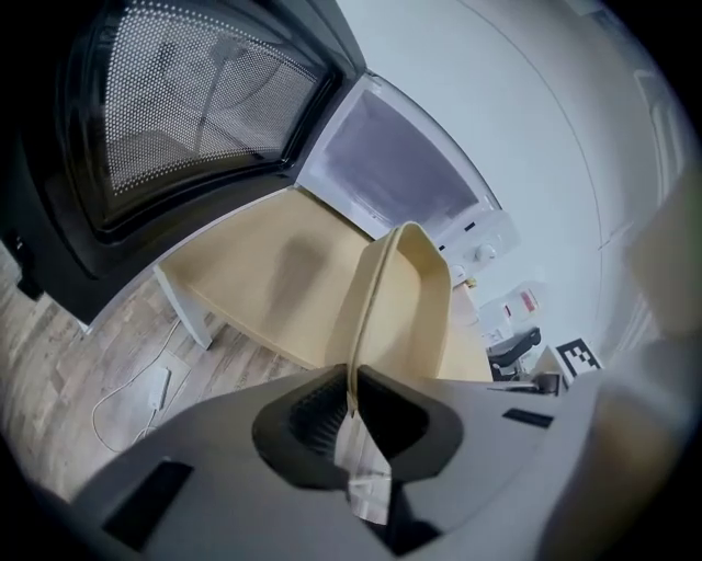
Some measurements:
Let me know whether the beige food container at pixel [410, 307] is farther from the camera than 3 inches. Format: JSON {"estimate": true}
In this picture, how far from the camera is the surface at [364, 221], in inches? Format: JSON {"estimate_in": 13.5}
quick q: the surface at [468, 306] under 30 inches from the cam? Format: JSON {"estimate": true}
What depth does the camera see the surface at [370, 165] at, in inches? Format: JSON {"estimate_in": 10.7}
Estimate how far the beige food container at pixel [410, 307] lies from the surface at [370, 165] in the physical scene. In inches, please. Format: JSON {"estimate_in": 10.4}
